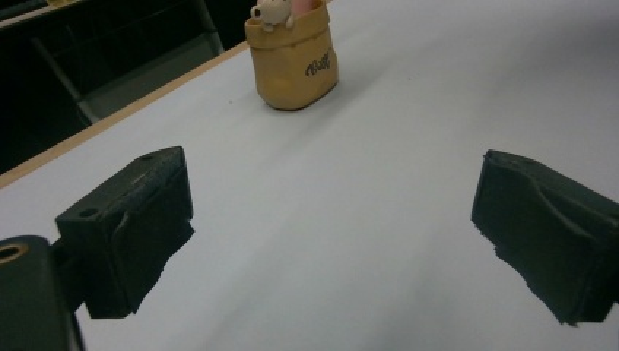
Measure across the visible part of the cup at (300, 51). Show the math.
Real size ≈ 7.4 cm
Edge pixels: (252, 59), (331, 46)
Size in pixels = √((331 − 252)² + (59 − 46)²) = 80 px
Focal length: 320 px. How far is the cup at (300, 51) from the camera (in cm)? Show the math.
Distance from the camera = focal length × real size ÷ size in pixels = 320 × 7.4 ÷ 80 = 29.6 cm
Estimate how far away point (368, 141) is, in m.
0.243
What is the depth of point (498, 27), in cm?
34.7
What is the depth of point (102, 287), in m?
0.068
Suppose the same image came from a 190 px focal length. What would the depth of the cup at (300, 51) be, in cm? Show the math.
Distance from the camera = focal length × real size ÷ size in pixels = 190 × 7.4 ÷ 80 = 17.6 cm
